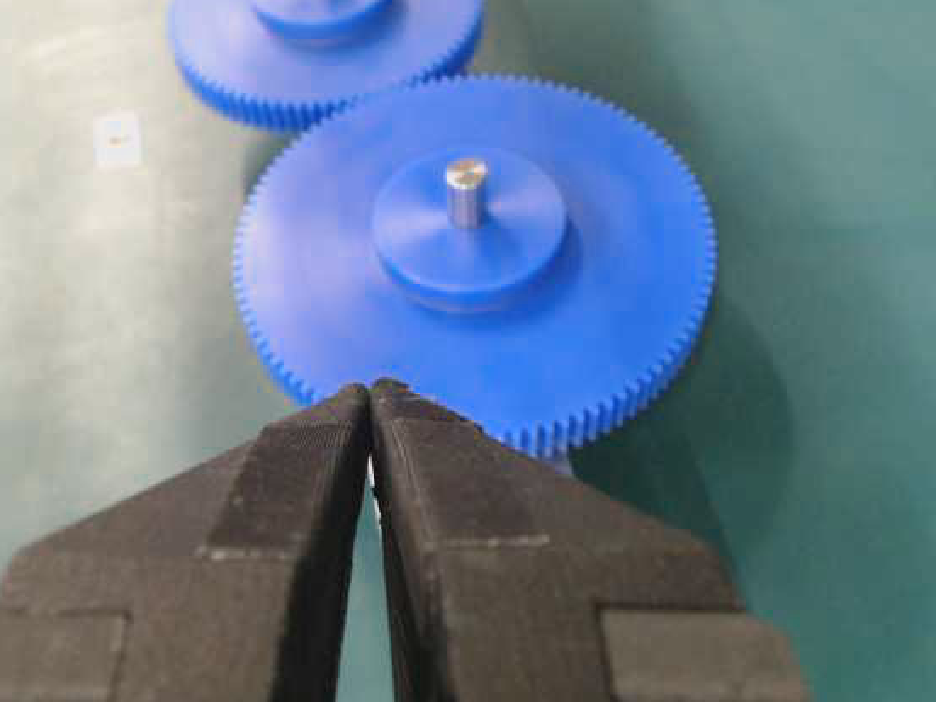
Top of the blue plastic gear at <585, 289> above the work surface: 2.5 inches
